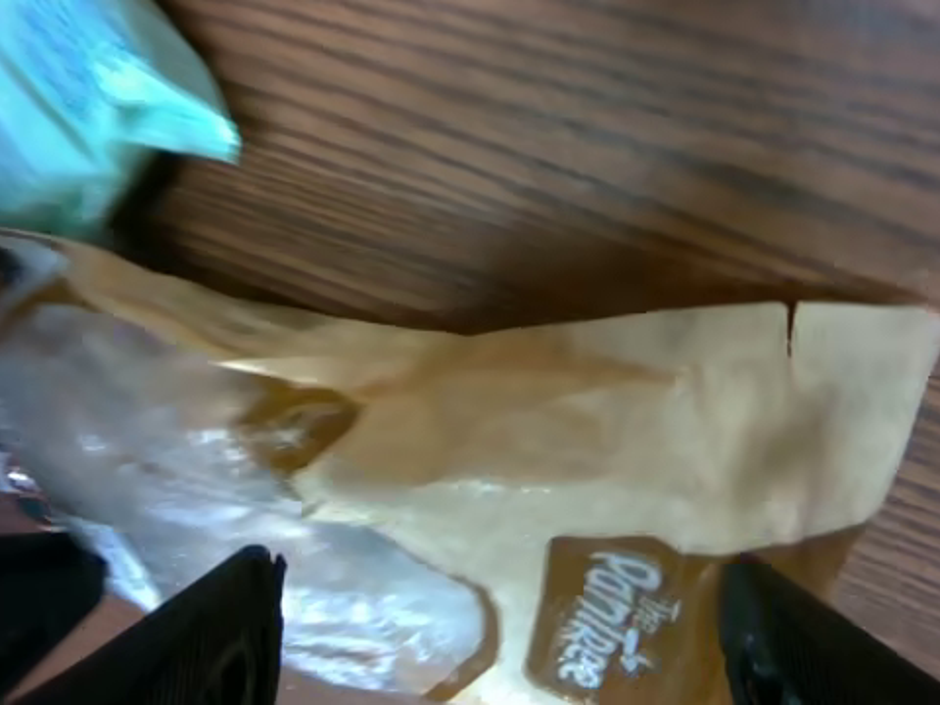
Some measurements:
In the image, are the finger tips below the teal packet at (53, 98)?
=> Yes.
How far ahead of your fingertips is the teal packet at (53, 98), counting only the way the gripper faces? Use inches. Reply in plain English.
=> The along-axis distance from the fingertips to the teal packet at (53, 98) works out to 2.5in.
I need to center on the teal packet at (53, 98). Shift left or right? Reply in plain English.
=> To grasp the teal packet at (53, 98), the jaws have to slide left.
